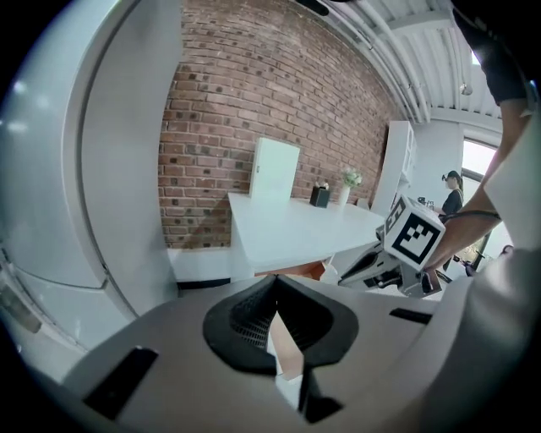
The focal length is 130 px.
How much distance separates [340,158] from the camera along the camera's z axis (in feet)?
3.25

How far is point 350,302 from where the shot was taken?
6.0 centimetres

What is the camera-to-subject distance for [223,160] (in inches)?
25.56

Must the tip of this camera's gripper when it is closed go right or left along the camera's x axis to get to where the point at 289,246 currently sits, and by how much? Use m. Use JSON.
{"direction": "right", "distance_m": 0.034}

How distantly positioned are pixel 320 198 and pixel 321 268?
42.7 cm

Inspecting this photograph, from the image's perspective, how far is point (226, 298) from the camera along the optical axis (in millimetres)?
70

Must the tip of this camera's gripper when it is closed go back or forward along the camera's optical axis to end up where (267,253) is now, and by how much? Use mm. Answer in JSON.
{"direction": "forward", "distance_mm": 161}

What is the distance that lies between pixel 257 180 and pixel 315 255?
485mm

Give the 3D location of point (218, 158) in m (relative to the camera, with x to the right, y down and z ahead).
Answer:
(-0.296, -0.318, 0.634)

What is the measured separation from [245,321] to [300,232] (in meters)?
0.35

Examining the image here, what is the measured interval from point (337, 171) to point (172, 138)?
1.21m

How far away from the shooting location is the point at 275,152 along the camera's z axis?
2.038 feet

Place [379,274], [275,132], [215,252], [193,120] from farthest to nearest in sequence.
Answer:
[215,252] > [275,132] > [193,120] > [379,274]

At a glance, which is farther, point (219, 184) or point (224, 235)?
point (224, 235)

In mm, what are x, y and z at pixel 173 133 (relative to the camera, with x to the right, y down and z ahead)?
(-501, -423, 483)

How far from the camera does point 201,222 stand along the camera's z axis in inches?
28.58

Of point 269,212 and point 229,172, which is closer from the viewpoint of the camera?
point 269,212

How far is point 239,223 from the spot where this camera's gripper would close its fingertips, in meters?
0.29

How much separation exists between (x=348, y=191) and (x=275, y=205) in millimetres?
674

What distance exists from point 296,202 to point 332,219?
266mm

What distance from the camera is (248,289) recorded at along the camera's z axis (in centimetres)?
8.1

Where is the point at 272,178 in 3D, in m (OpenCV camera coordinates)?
(-0.001, -0.205, 0.677)

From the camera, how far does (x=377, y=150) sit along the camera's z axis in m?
1.18

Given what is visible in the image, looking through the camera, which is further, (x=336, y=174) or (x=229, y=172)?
(x=336, y=174)

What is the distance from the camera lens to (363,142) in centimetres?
103.6

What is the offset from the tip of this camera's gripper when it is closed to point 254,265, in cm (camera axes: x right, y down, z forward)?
(-4.3, 4.3, 13.3)

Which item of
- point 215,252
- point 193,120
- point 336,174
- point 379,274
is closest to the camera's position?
point 379,274
